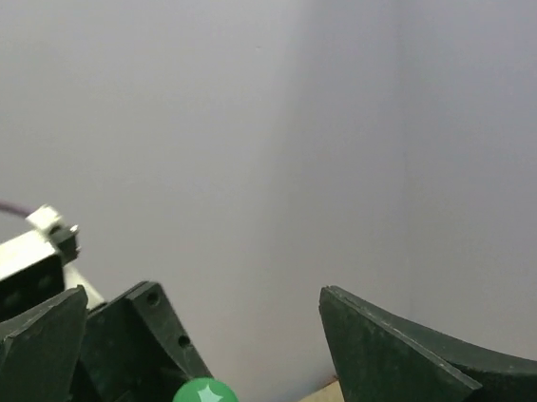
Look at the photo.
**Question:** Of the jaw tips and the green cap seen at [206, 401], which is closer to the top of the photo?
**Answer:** the jaw tips

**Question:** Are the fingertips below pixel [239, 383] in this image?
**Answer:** no

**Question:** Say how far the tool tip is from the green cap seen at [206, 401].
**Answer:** 0.061 m

